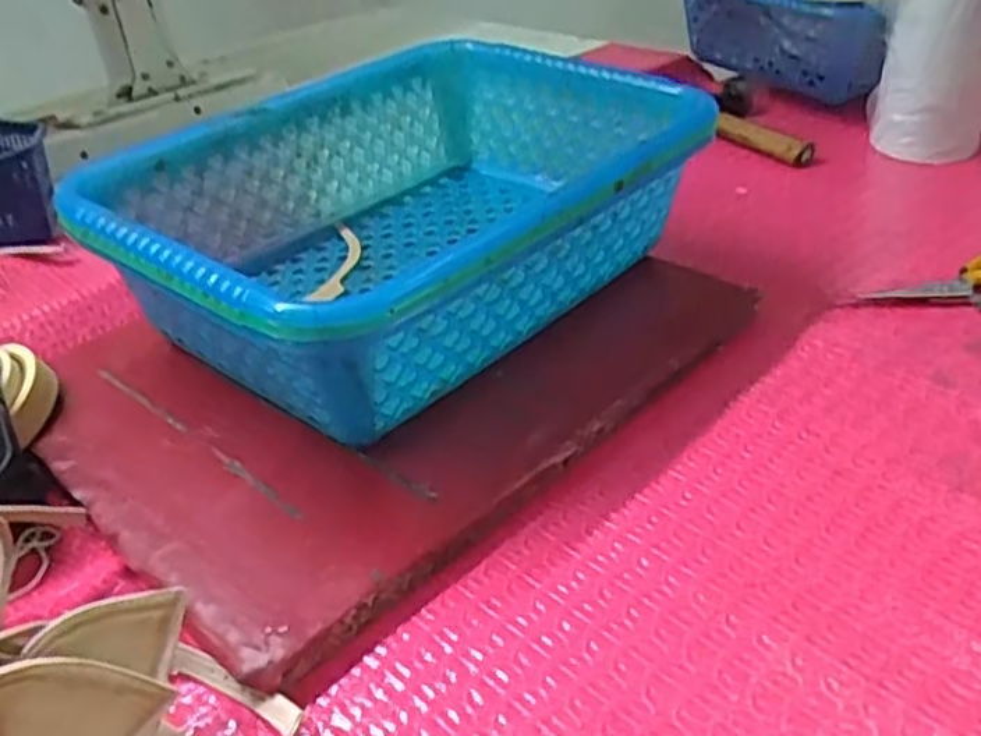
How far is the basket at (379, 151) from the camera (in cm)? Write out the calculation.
Opposite edges: (149, 322), (716, 109)
Physical size ≈ 38.9 cm
Size in the image = √((716 − 149)² + (322 − 109)²) = 606 px
Focal length ≈ 920 px
Depth = focal length × physical size / size in the image = 920 × 38.9 / 606 = 59.1 cm
